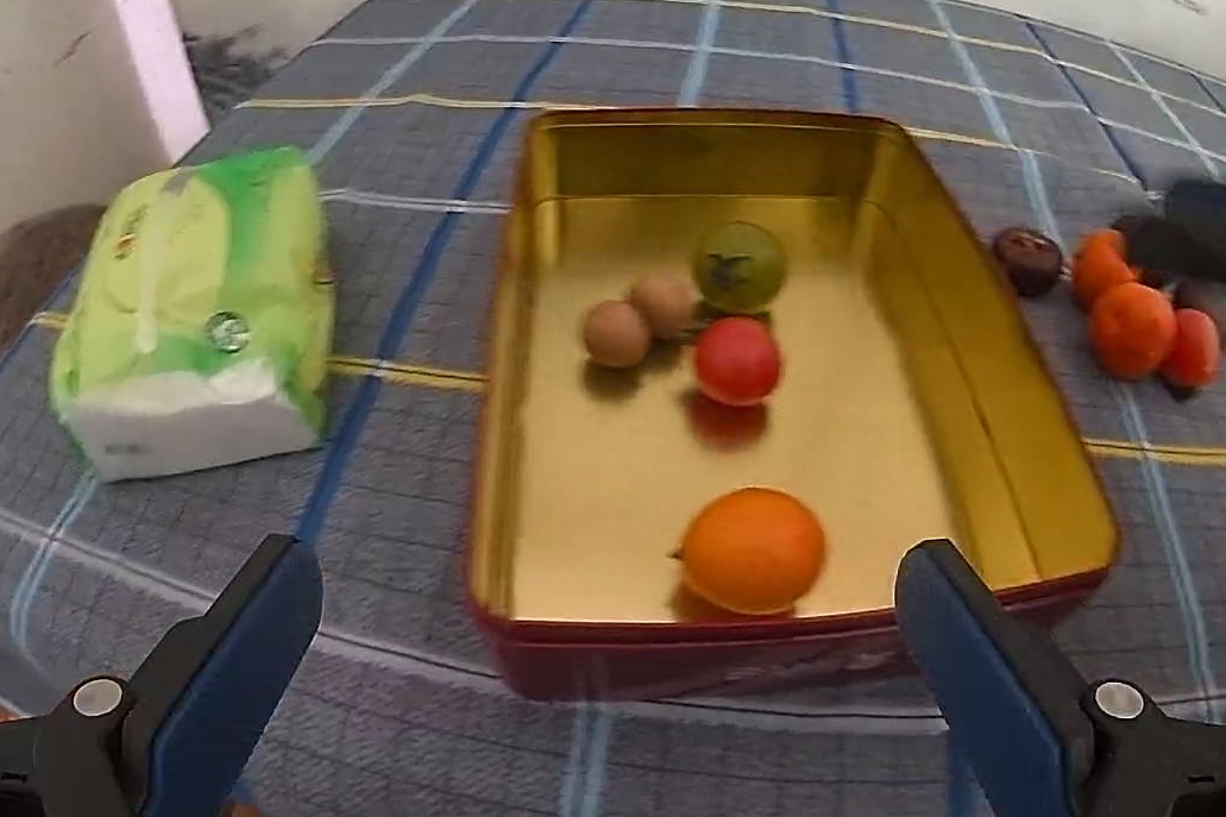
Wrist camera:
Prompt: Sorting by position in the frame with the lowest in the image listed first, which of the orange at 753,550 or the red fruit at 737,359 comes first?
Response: the orange

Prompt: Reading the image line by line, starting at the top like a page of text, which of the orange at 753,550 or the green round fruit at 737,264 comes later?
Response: the orange

